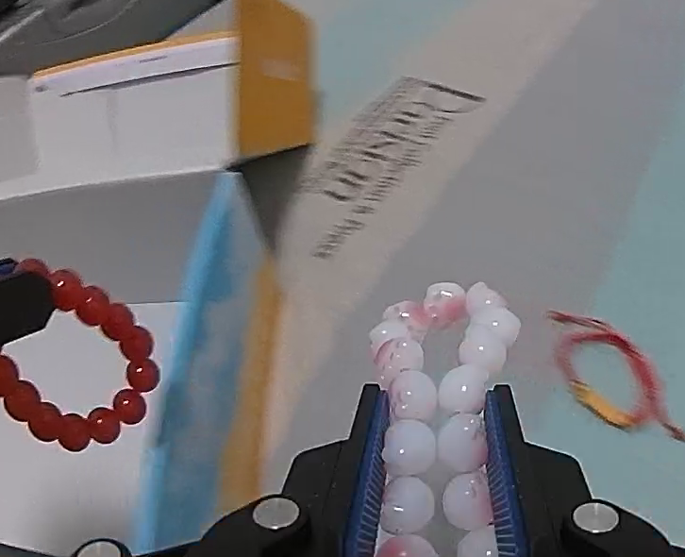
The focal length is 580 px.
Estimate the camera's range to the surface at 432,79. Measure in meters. 0.595 m
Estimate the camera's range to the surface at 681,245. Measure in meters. 0.381 m
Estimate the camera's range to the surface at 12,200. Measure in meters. 0.374 m
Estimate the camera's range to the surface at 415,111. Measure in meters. 0.555 m
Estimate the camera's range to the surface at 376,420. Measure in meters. 0.110 m
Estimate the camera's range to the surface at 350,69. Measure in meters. 0.640 m
